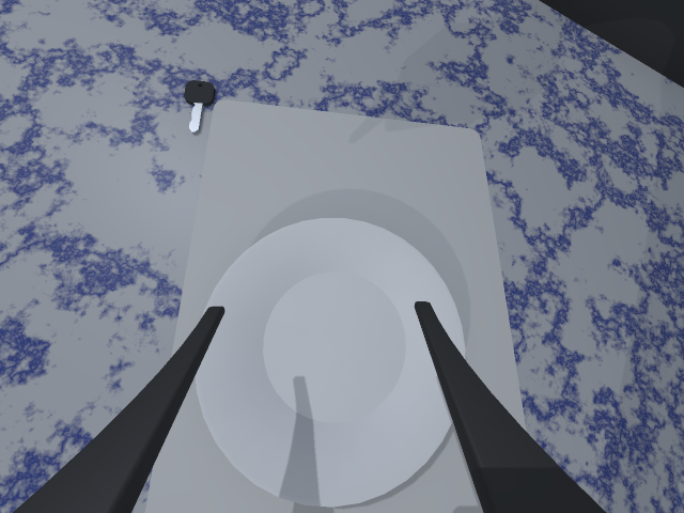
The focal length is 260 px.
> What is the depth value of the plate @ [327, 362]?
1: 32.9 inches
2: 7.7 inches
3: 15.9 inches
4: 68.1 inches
2
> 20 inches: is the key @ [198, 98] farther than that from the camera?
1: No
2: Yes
1
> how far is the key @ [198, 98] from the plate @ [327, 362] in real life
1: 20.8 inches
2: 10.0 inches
2
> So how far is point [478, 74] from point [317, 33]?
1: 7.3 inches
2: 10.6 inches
1
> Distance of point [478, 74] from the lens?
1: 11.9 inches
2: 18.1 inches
1
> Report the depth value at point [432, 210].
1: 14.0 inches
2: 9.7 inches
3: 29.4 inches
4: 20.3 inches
2
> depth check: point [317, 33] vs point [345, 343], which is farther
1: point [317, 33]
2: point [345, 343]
1
